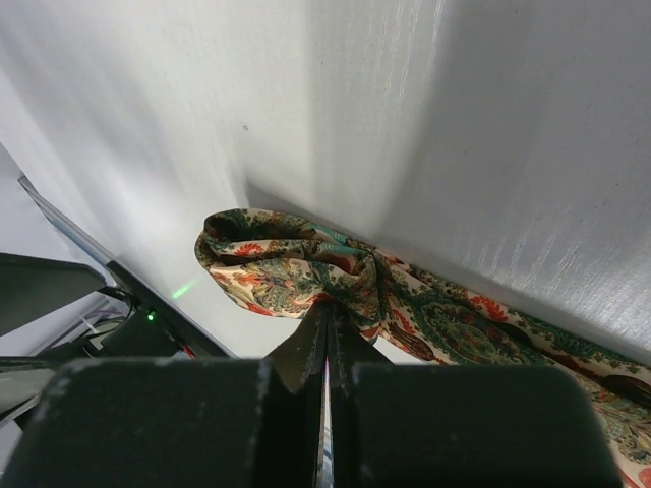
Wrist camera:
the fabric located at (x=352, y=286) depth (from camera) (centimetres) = 12.9
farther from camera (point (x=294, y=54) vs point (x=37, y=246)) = point (x=37, y=246)
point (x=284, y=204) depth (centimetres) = 16.4
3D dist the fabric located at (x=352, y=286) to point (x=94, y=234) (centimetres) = 41.9
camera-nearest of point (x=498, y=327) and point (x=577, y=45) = point (x=577, y=45)
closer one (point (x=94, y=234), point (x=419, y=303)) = point (x=419, y=303)
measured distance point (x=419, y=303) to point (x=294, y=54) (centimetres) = 8.3
